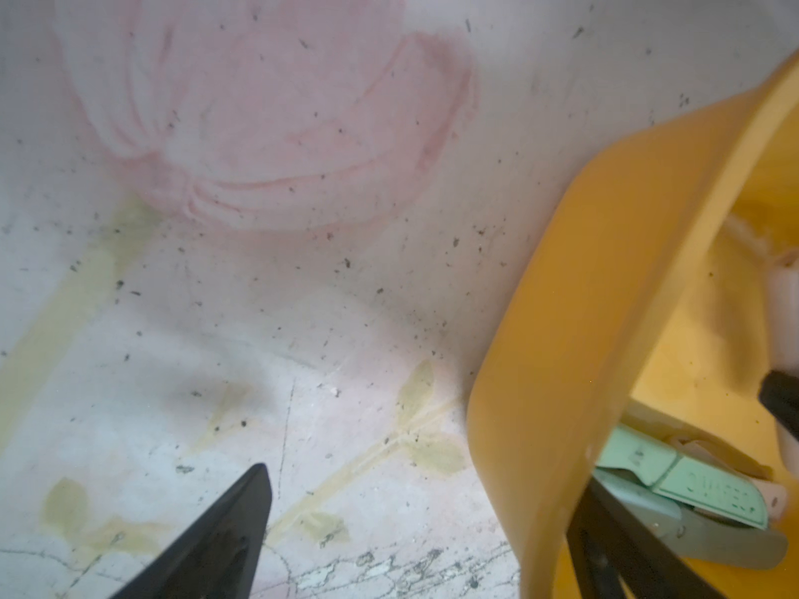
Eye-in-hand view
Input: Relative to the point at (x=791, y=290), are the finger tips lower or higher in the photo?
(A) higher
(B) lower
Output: B
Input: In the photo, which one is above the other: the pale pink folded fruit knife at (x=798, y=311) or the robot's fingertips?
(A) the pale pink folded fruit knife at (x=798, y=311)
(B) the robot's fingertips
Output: A
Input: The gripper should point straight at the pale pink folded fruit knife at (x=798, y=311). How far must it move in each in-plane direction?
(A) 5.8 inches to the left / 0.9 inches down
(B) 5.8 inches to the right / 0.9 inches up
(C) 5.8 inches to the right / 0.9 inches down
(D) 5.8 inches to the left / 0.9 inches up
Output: B
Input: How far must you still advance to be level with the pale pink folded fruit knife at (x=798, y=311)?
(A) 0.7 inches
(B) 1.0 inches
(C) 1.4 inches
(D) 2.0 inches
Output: D
